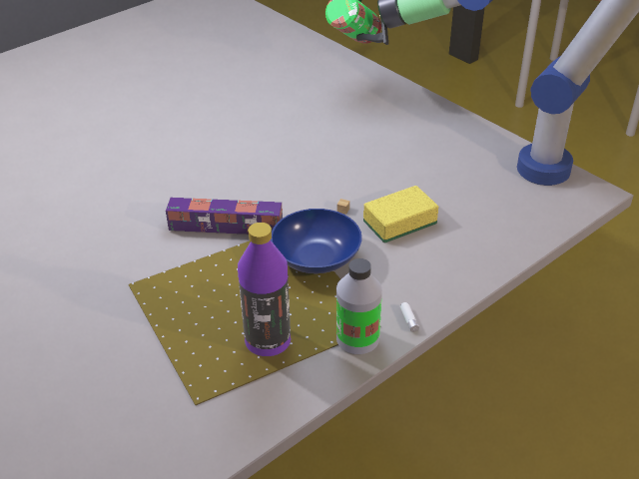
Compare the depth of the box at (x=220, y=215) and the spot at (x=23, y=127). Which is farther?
That's the spot at (x=23, y=127).
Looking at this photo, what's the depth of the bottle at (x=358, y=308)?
That's 3.8 feet.
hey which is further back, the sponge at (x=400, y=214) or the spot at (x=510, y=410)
The spot at (x=510, y=410) is further away.
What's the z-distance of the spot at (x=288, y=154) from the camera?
5.2 feet, roughly.
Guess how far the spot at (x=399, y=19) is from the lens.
Maybe 5.1 feet.
